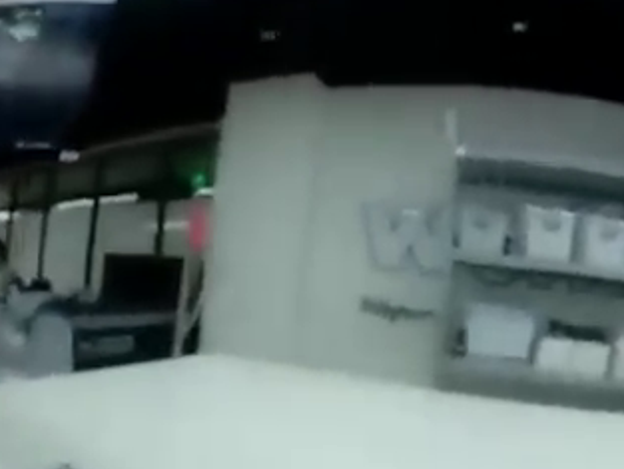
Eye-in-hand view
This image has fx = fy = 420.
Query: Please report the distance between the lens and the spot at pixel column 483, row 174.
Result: Somewhere near 2.67 m.
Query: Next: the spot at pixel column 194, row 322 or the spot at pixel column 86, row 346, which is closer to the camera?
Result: the spot at pixel column 86, row 346
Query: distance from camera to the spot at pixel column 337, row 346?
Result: I'd estimate 3.03 m.
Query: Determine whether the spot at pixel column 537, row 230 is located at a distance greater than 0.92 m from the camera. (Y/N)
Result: Y
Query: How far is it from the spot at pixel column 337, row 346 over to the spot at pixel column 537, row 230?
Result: Close to 1.63 m.
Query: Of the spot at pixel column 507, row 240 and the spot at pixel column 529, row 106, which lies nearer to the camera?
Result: The spot at pixel column 507, row 240 sits closer.
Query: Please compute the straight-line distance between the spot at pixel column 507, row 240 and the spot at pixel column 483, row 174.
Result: Roughly 0.46 m.
